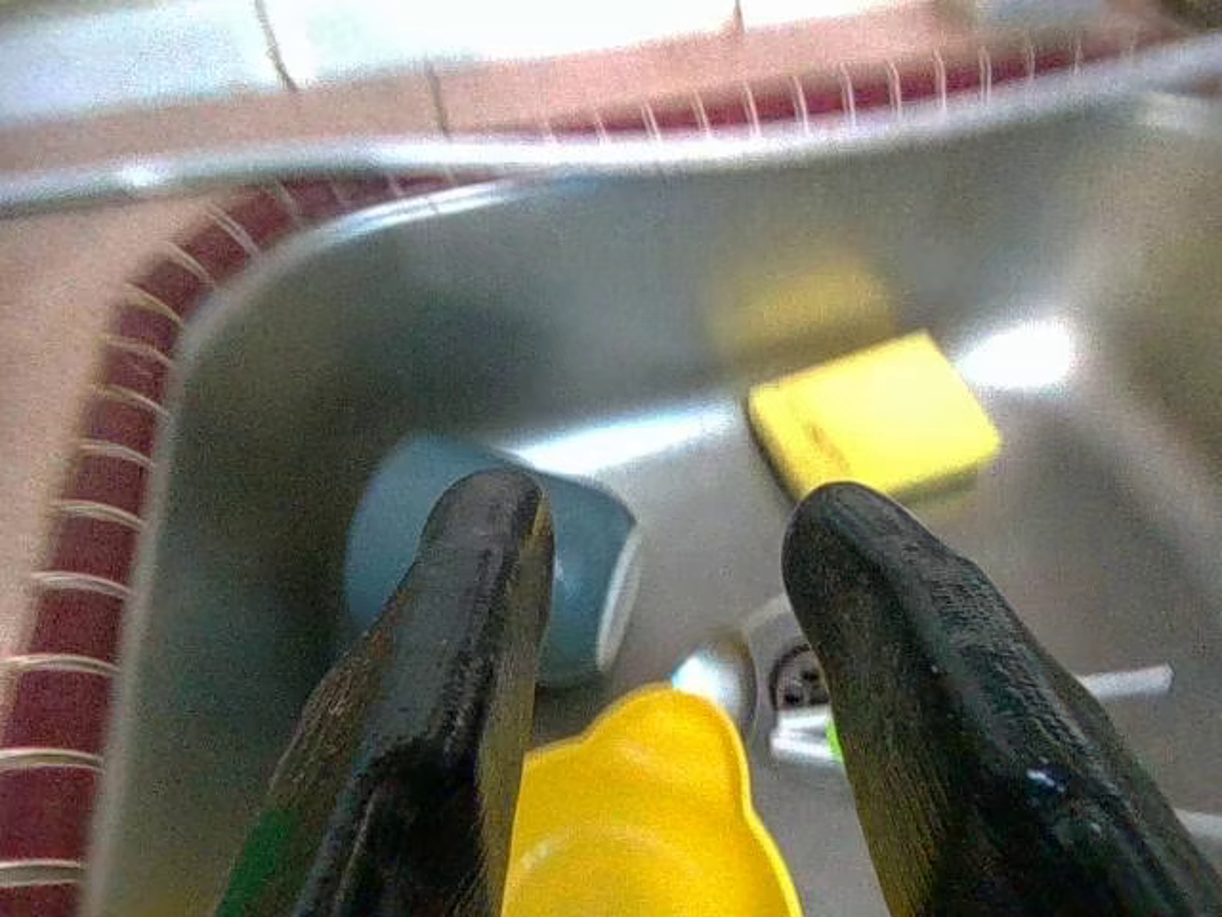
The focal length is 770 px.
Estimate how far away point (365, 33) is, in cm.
30.1
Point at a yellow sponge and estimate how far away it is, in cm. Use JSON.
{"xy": [884, 419], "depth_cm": 35.6}
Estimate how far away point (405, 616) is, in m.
0.068
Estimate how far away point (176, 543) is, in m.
0.196
